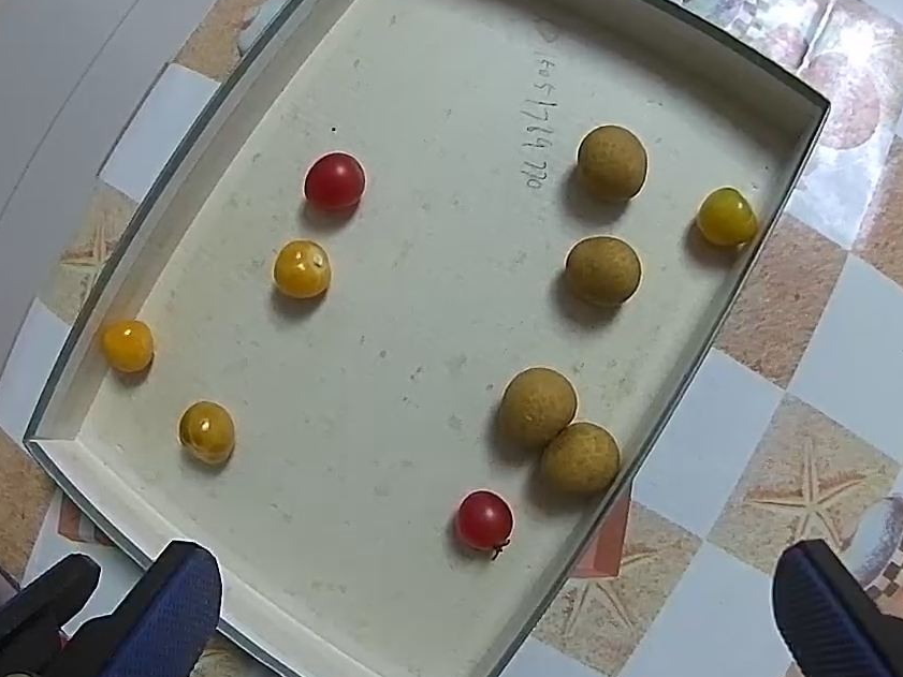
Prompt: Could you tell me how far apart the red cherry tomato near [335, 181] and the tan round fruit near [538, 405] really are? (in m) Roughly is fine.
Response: 0.11 m

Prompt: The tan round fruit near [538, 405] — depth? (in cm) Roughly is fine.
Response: 22 cm

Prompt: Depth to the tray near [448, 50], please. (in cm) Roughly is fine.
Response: 26 cm

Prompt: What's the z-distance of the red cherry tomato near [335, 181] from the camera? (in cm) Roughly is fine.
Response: 24 cm

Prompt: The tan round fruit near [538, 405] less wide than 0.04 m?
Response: Yes

